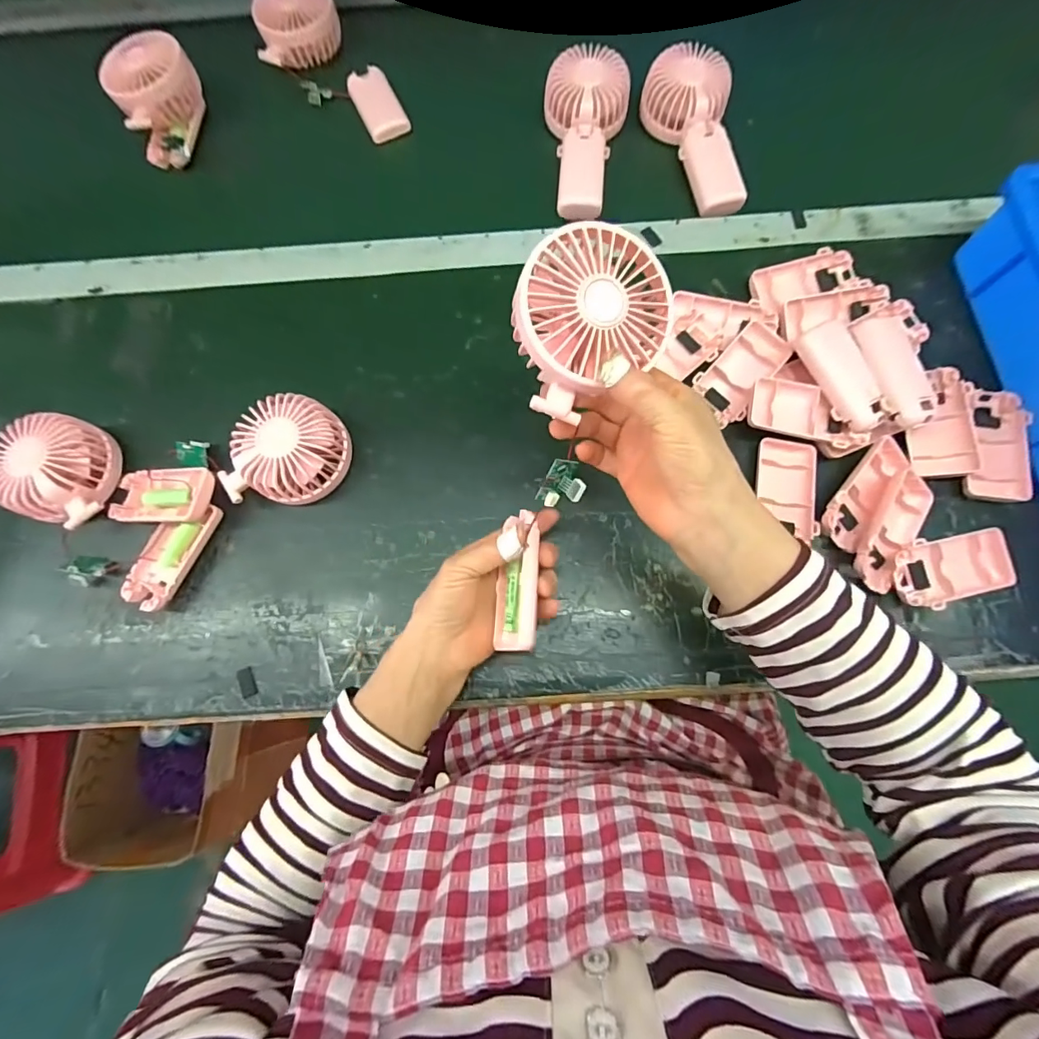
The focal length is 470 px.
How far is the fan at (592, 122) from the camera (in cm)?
48.7
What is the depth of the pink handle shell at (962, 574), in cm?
37.1
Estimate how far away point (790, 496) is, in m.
0.388
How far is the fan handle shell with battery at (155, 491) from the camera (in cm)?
39.7
